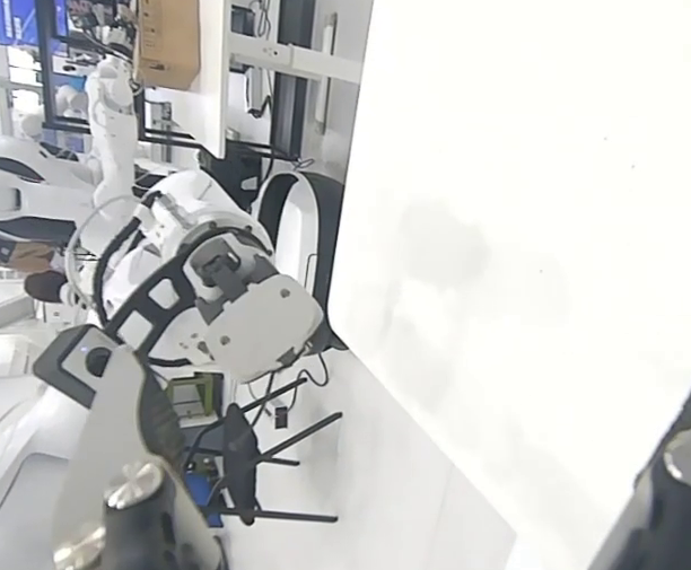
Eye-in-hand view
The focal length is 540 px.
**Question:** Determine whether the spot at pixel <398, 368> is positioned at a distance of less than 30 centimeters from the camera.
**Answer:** no

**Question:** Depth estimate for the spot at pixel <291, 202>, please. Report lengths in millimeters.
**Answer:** ~1913 millimeters

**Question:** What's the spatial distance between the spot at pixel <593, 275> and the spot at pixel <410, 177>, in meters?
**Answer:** ~0.236 meters

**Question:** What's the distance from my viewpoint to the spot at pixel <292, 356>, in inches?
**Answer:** ~10.4 inches

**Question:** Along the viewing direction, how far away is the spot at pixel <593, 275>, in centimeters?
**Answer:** ~30.2 centimeters

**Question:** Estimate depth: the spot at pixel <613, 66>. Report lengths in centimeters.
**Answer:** ~29.3 centimeters

